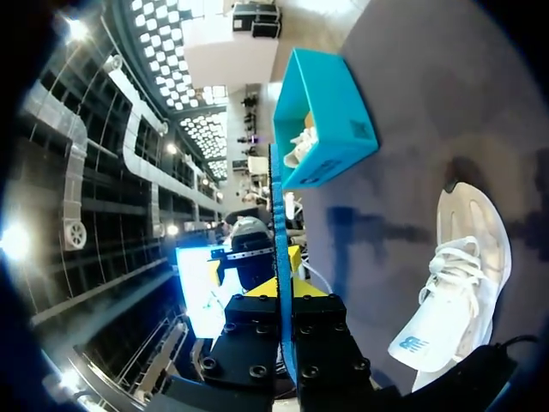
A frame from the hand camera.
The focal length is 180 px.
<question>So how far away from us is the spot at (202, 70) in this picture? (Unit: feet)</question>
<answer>About 12.8 ft from the camera.</answer>
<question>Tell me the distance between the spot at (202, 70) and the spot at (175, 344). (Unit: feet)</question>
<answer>Roughly 32.0 ft.</answer>
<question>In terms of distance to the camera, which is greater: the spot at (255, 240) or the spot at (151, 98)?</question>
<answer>I think the spot at (151, 98).</answer>
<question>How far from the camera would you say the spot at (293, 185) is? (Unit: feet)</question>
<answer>2.0 ft from the camera.</answer>
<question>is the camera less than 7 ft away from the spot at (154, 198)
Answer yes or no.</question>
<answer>No.</answer>
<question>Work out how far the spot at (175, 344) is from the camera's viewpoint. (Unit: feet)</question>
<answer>The spot at (175, 344) sits about 14.9 ft away.</answer>
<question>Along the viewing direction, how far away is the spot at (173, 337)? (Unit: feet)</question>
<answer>Around 15.2 ft.</answer>
